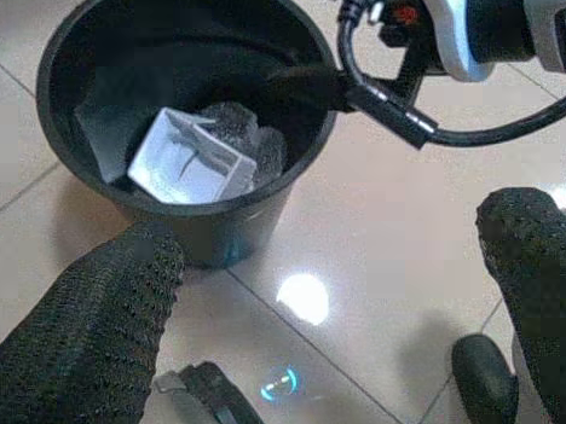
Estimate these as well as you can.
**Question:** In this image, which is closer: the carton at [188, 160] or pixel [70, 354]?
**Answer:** pixel [70, 354]

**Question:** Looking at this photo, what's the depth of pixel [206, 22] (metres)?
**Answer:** 0.488 metres

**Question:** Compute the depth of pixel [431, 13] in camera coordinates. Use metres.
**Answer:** 0.187 metres

